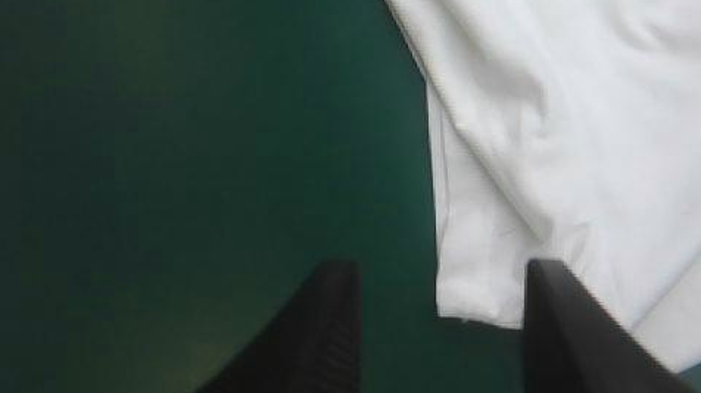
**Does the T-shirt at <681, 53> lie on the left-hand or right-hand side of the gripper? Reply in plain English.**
With the gripper as reference, the T-shirt at <681, 53> sits to the right.

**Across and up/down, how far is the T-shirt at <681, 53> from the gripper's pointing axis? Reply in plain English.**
Aligning the claw with the T-shirt at <681, 53> in the end effector's frame takes 11.4 cm to the right and 2.0 cm down.

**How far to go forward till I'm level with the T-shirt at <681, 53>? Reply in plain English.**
Measured along the approach axis, the fingertips are short of the T-shirt at <681, 53> by 22.9 cm.

